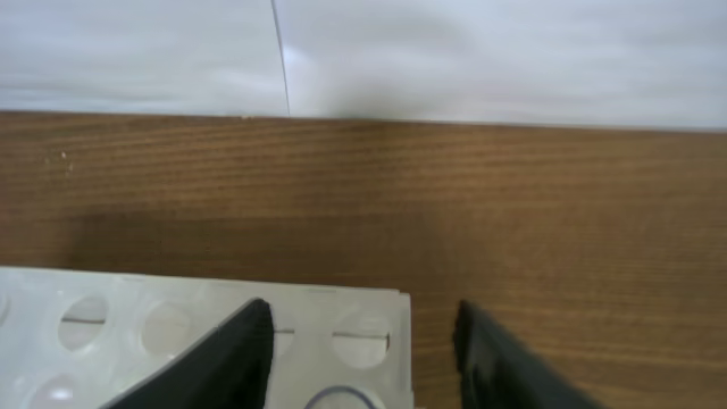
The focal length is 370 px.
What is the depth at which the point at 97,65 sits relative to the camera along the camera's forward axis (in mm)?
227

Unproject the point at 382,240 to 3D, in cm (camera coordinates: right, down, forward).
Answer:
(1.1, 2.0, 23.1)

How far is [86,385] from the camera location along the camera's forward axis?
4.29 inches

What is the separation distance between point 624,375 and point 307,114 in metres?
0.253

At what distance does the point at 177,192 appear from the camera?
23.7 cm

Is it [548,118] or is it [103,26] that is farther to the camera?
[548,118]

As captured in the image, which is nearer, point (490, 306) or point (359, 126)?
point (490, 306)

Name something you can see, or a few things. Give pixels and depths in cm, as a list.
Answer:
- test tube (335, 393): 11.1 cm

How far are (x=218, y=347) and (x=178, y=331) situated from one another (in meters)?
0.050

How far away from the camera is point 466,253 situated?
0.230 m

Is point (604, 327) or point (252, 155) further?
point (252, 155)

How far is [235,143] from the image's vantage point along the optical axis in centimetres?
25.7

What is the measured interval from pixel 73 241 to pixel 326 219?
0.496 ft

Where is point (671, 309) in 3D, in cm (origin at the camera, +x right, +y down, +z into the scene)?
(18.5, 6.1, 22.0)

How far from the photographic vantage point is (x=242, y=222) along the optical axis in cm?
23.0

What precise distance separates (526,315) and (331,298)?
0.144 m

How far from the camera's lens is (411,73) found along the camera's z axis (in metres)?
0.235

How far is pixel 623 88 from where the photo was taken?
24.9 centimetres
